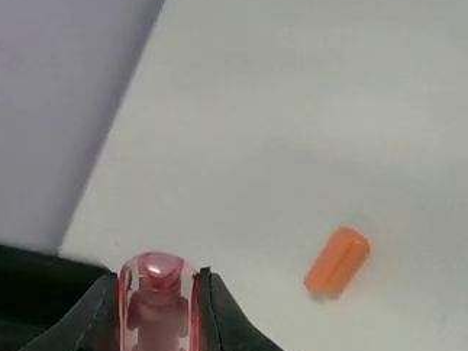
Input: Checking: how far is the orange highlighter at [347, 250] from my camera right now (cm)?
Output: 34.1 cm
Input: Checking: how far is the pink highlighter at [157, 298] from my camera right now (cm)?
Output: 14.9 cm
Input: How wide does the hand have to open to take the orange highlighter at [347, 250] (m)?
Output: 0.024 m
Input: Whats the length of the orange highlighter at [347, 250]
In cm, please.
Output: 4.4 cm
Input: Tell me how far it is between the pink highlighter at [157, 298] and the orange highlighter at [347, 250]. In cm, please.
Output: 21.9 cm
